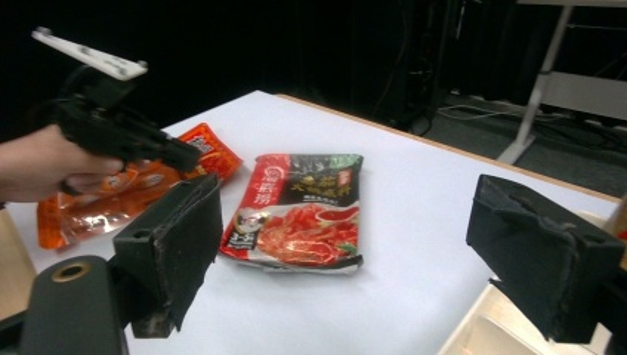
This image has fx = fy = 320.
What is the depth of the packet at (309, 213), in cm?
35.9
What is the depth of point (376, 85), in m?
1.669
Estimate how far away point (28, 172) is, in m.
0.299
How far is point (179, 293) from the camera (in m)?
0.071
